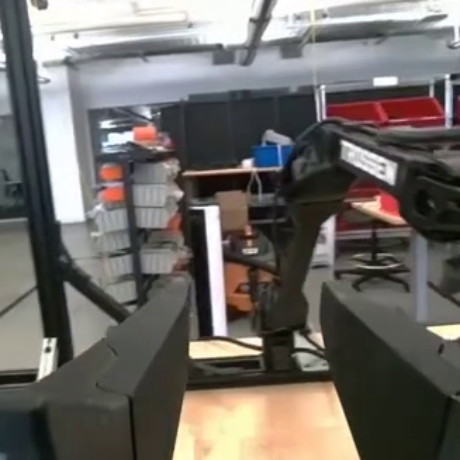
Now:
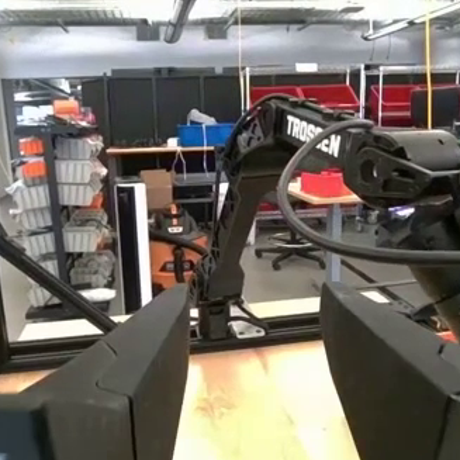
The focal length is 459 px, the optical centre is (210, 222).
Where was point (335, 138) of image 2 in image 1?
[391, 165]
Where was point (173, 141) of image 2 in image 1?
[248, 162]
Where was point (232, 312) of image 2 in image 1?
[297, 344]
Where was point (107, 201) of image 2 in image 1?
[184, 223]
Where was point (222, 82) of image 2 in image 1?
[298, 101]
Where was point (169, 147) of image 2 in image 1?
[244, 168]
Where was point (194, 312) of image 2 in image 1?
[259, 342]
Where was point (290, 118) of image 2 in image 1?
[344, 144]
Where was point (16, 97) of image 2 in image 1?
[101, 125]
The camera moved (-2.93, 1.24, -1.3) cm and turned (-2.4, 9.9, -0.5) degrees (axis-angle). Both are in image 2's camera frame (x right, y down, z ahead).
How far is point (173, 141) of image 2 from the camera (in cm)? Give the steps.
Match in image 1: (248, 162)
Lens distortion: small
Without the rotation = (248, 162) rotated by (2.4, -9.9, 0.5) degrees = (169, 142)
Disparity in x = 169 - 173 = -4 px, too small to triangulate
Estimated depth: about 426.0 cm
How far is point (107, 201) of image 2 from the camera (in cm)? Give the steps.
Match in image 1: (184, 223)
Lens distortion: small
Without the rotation = (184, 223) rotated by (2.4, -9.9, 0.5) degrees = (103, 203)
Disparity in x = 103 - 107 = -4 px, too small to triangulate
Estimated depth: about 312.7 cm
